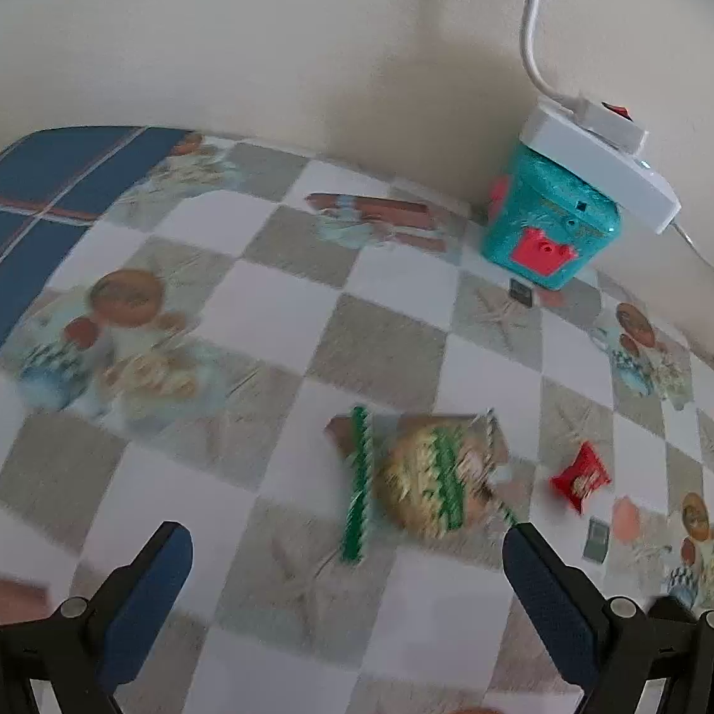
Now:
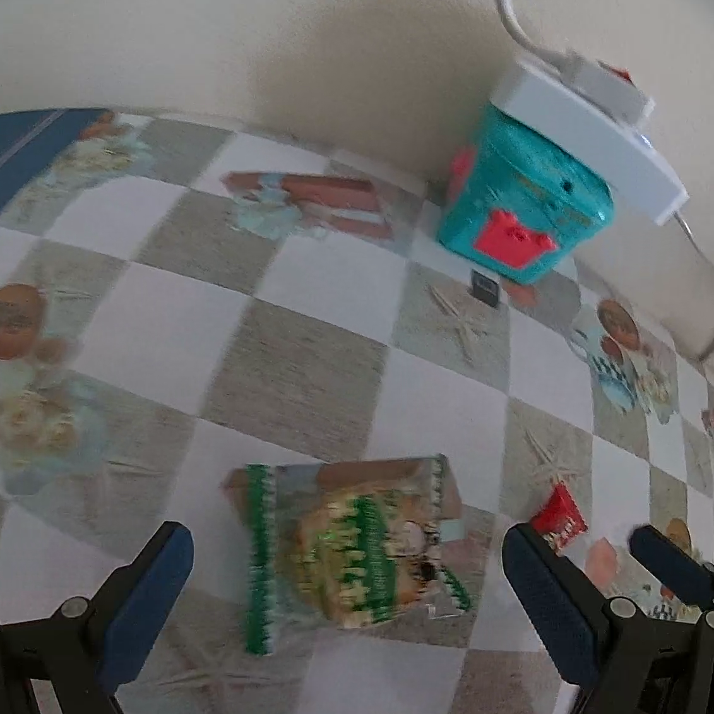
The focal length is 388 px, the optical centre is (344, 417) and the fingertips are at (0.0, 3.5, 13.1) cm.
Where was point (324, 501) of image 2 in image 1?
[410, 434]
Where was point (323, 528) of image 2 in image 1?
[410, 453]
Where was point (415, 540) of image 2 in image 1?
[476, 467]
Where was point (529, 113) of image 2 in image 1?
[550, 148]
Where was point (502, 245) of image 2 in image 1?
[533, 257]
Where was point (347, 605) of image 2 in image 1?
[427, 515]
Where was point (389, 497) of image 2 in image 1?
[457, 431]
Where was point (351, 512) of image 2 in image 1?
[430, 440]
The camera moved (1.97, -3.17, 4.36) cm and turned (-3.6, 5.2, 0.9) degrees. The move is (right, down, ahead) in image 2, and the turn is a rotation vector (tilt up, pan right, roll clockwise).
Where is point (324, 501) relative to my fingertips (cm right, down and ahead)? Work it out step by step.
Match in image 1: (410, 434)
Lens distortion: small
With the camera's turn undone = (410, 434) rotated by (3.6, -5.2, -0.9) degrees = (374, 409)
Parallax in y = 409 - 501 = -92 px
Pixels from centre = 409 - 417 = -8 px
Depth = (focal length * move down - pixels from centre * move ahead) / parallax = (388 * (-3.17) - (-8) * 4.36) / (-92) = (-1229.96 - (-34.88)) / (-92) = -1195.08 / (-92) = 13.0 cm
Right of the camera = (x - centre x) * depth / focal length = (324 - 344) * 13.0 / 388 = -0.7 cm
Down from the camera = (y - centre y) * depth / focal length = (501 - 417) * 13.0 / 388 = 2.8 cm
From the fingertips = (right, down, depth) - fingertips = (-0.7, 2.8, 13.0) - (0.0, 3.5, 13.1) = (-0.7, -0.7, -0.1) cm
Between the fingers? yes
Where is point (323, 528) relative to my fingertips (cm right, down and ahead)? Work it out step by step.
Match in image 1: (410, 453)
Lens distortion: small
With the camera's turn undone = (410, 453) rotated by (3.6, -5.2, -0.9) degrees = (374, 427)
Parallax in y = 427 - 528 = -101 px
Pixels from centre = 427 - 417 = 10 px
Depth = (focal length * move down - pixels from centre * move ahead) / parallax = (388 * (-3.17) - 10 * 4.36) / (-101) = (-1229.96 - 43.6) / (-101) = -1273.56 / (-101) = 12.6 cm
Right of the camera = (x - centre x) * depth / focal length = (323 - 344) * 12.6 / 388 = -0.7 cm
Down from the camera = (y - centre y) * depth / focal length = (528 - 417) * 12.6 / 388 = 3.6 cm
From the fingertips = (right, down, depth) - fingertips = (-0.7, 3.6, 12.6) - (0.0, 3.5, 13.1) = (-0.7, 0.1, -0.5) cm
Between the fingers? yes
